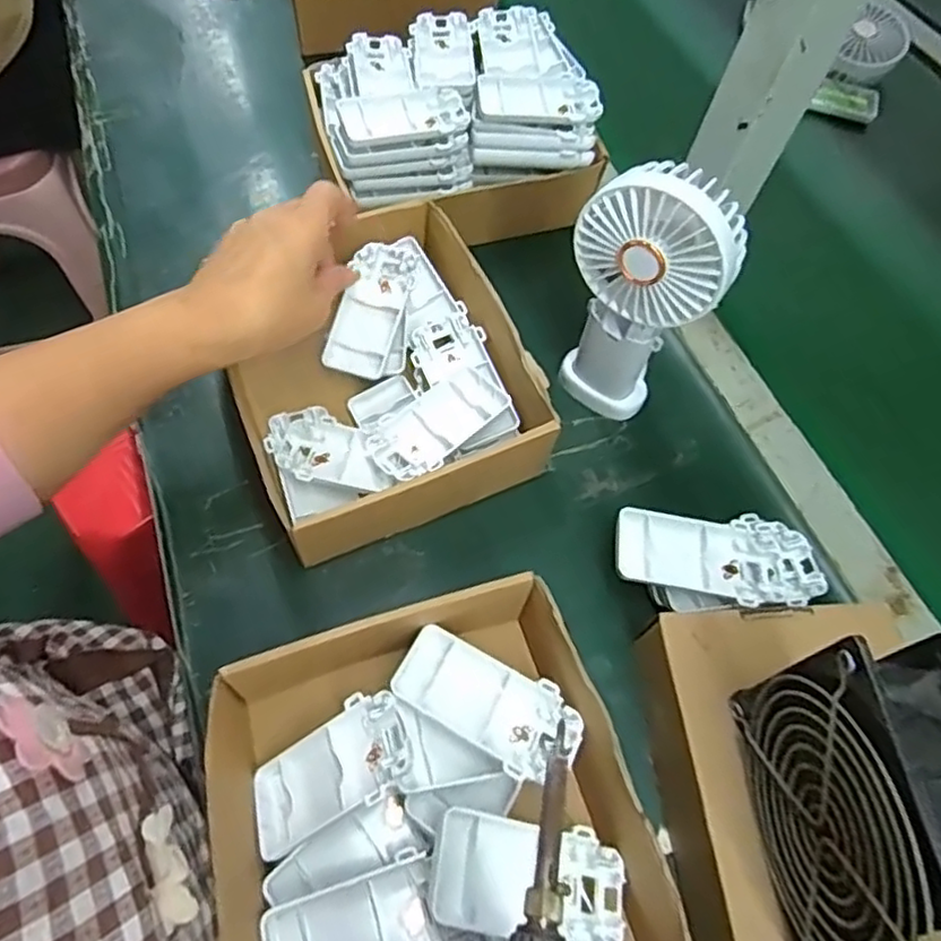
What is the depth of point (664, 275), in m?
0.414
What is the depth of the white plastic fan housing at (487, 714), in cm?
36.2
